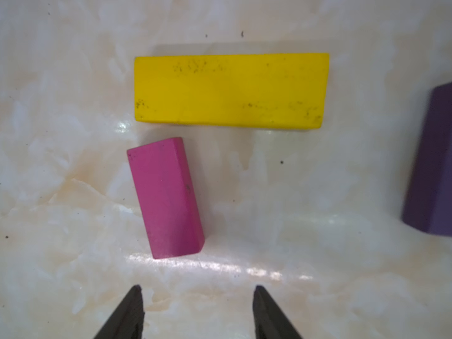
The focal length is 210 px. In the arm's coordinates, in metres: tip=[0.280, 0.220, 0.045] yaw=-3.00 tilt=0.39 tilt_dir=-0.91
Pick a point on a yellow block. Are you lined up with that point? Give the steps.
Yellow block: at (266, 91)
Where the gripper would land: (216, 262)
Error right in the image ≈ 0.025 m
Error up in the image ≈ 0.089 m
Image right, in the arm's axes = (cos(yaw), sin(yaw)) = (cos(-3.00), sin(-3.00)) = (-0.990, -0.141)
Image up, in the arm's axes = (-sin(yaw), cos(yaw)) = (0.141, -0.990)
Move = error right * image right + error up * image up = 0.025 * (-0.990, -0.141) + 0.089 * (0.141, -0.990) = (-0.012, -0.092) m
Target = tip + move = (0.280, 0.220) + (-0.012, -0.092) = (0.268, 0.128) m
Distance to move = sqrt((-0.012)^2 + (-0.092)^2) = 0.093 m
Lined up (within 0.02 m)? 0.093 >= 0.02, so no
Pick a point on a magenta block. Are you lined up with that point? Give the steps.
Magenta block: at (157, 160)
Where the gripper would land: (216, 262)
Error right in the image ≈ -0.031 m
Error up in the image ≈ 0.059 m
Image right, in the arm's axes = (cos(yaw), sin(yaw)) = (cos(-3.00), sin(-3.00)) = (-0.990, -0.141)
Image up, in the arm's axes = (-sin(yaw), cos(yaw)) = (0.141, -0.990)
Move = error right * image right + error up * image up = -0.031 * (-0.990, -0.141) + 0.059 * (0.141, -0.990) = (0.039, -0.054) m
Target = tip + move = (0.280, 0.220) + (0.039, -0.054) = (0.319, 0.166) m
Distance to move = sqrt(0.039^2 + (-0.054)^2) = 0.067 m
Lined up (within 0.02 m)? 0.067 >= 0.02, so no
